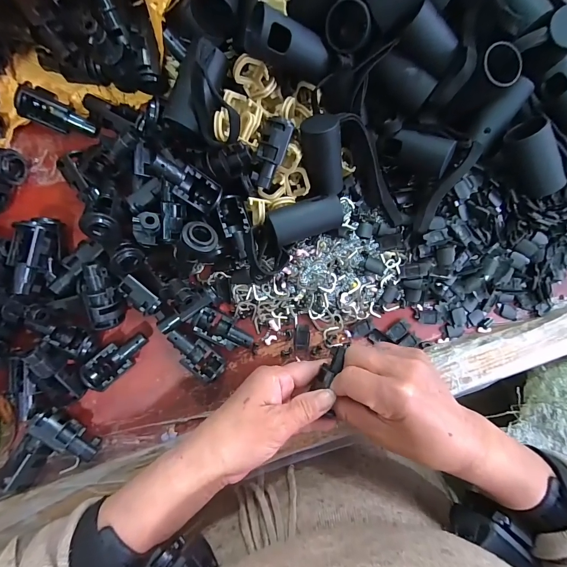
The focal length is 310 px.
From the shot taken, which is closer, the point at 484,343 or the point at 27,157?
the point at 27,157

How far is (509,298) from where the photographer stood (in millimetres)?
315

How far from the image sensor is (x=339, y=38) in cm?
28.1

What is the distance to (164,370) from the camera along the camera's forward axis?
274mm

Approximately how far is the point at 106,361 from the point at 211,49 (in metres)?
0.250

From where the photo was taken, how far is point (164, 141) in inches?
10.31

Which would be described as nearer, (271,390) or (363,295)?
(271,390)

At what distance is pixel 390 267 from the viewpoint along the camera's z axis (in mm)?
295

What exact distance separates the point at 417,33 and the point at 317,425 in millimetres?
315

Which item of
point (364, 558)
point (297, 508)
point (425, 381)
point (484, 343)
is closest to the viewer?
point (364, 558)

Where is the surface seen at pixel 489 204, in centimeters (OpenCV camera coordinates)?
(19.0, -7.3, 28.9)

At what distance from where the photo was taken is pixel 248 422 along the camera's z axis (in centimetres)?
20.8

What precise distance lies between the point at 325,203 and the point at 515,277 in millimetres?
207

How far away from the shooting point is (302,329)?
11.43 inches

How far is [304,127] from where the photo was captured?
0.811ft

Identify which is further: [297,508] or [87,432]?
[87,432]

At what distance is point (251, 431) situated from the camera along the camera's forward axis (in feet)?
0.674

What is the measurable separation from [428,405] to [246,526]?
158 millimetres

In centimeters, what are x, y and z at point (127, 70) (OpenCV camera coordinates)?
(-12.6, -17.2, 25.3)

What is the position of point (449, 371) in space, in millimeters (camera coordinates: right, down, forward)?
(156, 83, 294)

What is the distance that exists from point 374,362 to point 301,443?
109 millimetres

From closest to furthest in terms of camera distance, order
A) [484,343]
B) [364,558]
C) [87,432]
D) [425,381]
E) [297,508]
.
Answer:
[364,558] < [425,381] < [297,508] < [87,432] < [484,343]

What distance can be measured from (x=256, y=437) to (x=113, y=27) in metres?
0.331
